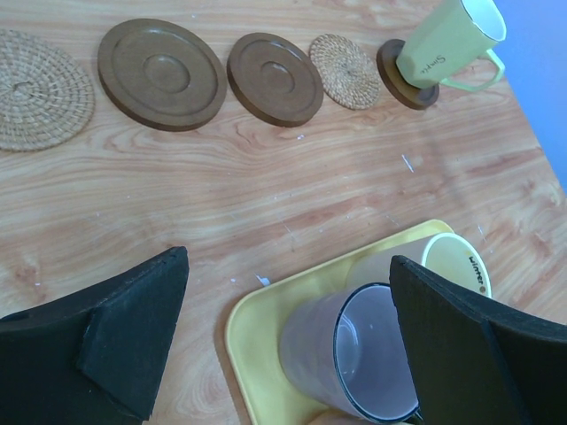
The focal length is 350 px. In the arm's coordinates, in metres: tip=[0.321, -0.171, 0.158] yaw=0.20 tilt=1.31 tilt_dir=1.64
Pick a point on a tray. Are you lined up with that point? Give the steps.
Tray: at (275, 403)
Going straight down, the gripper lands at: (204, 302)
Gap right in the image ≈ 0.064 m
Gap up in the image ≈ -0.072 m
Image right, in the arm's axes = (cos(yaw), sin(yaw)) = (cos(0.20), sin(0.20)) = (0.980, 0.199)
Image up, in the arm's axes = (-sin(yaw), cos(yaw)) = (-0.199, 0.980)
Move = gap right × image right + gap up × image up = 0.064 × (0.980, 0.199) + (-0.072) × (-0.199, 0.980) = (0.077, -0.058) m
New position = tip + move = (0.321, -0.171) + (0.077, -0.058) = (0.398, -0.229) m
Length of the move = √(0.077² + (-0.058)²) = 0.096 m
Lined up (within 0.02 m)? 0.096 ≥ 0.02, so no
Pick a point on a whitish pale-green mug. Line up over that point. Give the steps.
Whitish pale-green mug: at (462, 31)
Going straight down, the gripper lands at: (204, 302)
Gap right in the image ≈ 0.226 m
Gap up in the image ≈ 0.305 m
Image right, in the arm's axes = (cos(yaw), sin(yaw)) = (cos(0.20), sin(0.20)) = (0.980, 0.199)
Image up, in the arm's axes = (-sin(yaw), cos(yaw)) = (-0.199, 0.980)
Move = gap right × image right + gap up × image up = 0.226 × (0.980, 0.199) + 0.305 × (-0.199, 0.980) = (0.161, 0.344) m
New position = tip + move = (0.321, -0.171) + (0.161, 0.344) = (0.482, 0.173) m
Length of the move = √(0.161² + 0.344²) = 0.380 m
Already lined up (within 0.02 m)? 0.380 ≥ 0.02, so no
